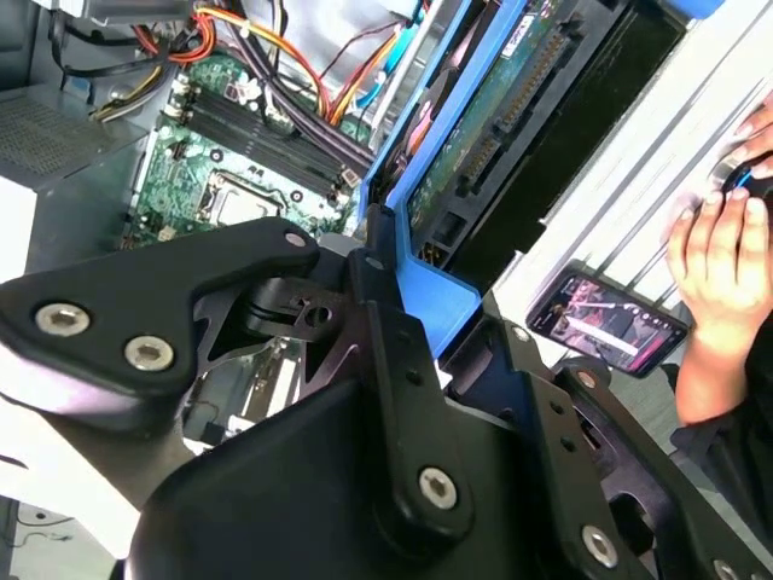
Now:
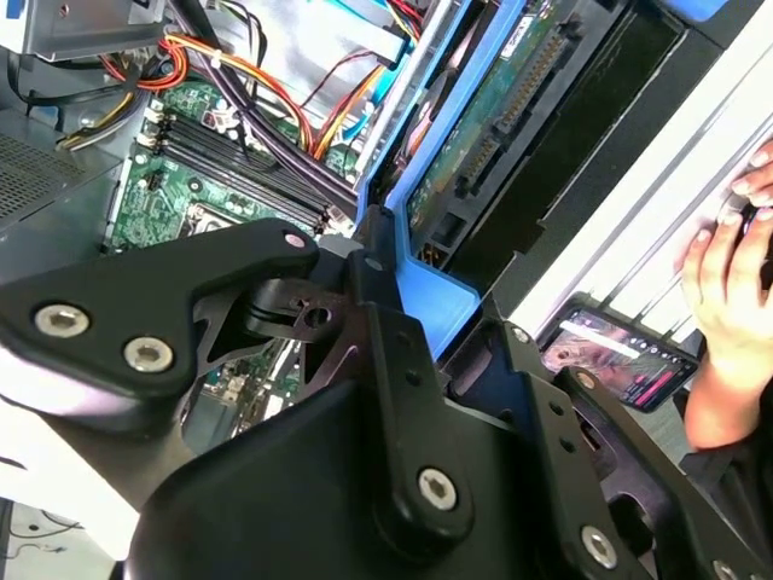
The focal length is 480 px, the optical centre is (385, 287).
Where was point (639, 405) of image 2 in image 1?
[633, 370]
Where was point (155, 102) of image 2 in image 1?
[181, 75]
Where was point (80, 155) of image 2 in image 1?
[110, 126]
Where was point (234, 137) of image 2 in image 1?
[255, 108]
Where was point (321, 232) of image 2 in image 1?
[334, 199]
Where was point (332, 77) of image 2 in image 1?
[346, 53]
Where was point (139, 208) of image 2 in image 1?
[163, 177]
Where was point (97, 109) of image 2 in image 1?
[126, 83]
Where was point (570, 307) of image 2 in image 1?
[567, 274]
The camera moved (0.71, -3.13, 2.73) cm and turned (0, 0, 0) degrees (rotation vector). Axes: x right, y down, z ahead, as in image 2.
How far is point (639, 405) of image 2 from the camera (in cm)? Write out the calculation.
Same point in image 1: (633, 370)
Lens distortion: small
With the camera's turn undone = (633, 370) rotated by (0, 0, 0) degrees = (633, 370)
Disparity in y = 370 - 405 = -35 px
Pixels from centre = 370 - 287 = 83 px
Depth = (focal length * move down - pixels from centre * move ahead) / disparity = (480 * (-3.13) - 83 * 2.73) / (-35) = (-1502.4 - 226.59) / (-35) = -1728.99 / (-35) = 49.4 cm
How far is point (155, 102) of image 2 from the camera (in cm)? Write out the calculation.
Same point in image 1: (181, 75)
Lens distortion: small
With the camera's turn undone = (181, 75) rotated by (0, 0, 0) degrees = (181, 75)
Disparity in y = 75 - 102 = -27 px
Pixels from centre = 75 - 287 = -212 px
Depth = (focal length * move down - pixels from centre * move ahead) / disparity = (480 * (-3.13) - (-212) * 2.73) / (-27) = (-1502.4 - (-578.76)) / (-27) = -923.64 / (-27) = 34.2 cm
